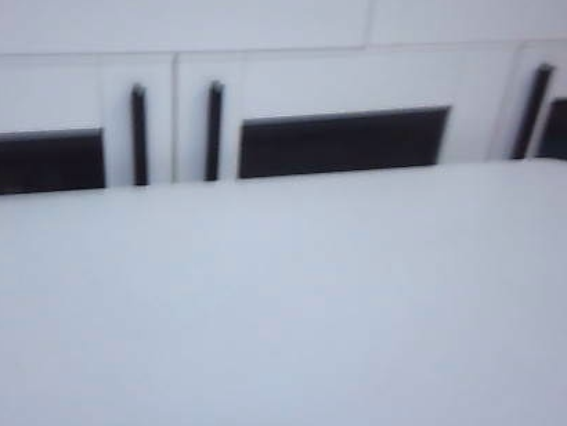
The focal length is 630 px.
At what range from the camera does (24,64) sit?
538mm

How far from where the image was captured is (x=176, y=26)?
0.572 metres

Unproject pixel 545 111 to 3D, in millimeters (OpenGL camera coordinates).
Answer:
(320, 124, -792)

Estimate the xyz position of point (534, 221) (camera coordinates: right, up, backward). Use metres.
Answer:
(0.238, -0.009, -0.613)

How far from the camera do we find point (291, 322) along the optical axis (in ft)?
1.456

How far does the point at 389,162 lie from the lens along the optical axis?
2.456ft

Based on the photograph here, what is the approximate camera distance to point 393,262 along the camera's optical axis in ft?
1.725

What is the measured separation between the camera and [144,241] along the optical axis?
1.686ft

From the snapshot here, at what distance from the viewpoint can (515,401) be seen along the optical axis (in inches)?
15.81

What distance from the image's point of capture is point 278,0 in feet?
1.956

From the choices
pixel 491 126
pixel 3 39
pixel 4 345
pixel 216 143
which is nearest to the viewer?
pixel 4 345

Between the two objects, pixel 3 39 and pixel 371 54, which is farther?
pixel 371 54

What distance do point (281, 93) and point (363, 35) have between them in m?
0.101

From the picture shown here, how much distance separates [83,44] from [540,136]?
1.857 feet

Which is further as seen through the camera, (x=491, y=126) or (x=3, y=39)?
(x=491, y=126)

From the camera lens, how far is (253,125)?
25.78 inches

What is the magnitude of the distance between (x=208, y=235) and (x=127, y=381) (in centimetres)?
17.8

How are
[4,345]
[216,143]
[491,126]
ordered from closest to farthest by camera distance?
1. [4,345]
2. [216,143]
3. [491,126]

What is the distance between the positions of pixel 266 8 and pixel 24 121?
9.74 inches

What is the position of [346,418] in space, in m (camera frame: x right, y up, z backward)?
(0.037, -0.121, -0.373)

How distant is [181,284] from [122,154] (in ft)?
0.658

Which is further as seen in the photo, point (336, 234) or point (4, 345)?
point (336, 234)

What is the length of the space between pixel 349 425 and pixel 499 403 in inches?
3.96
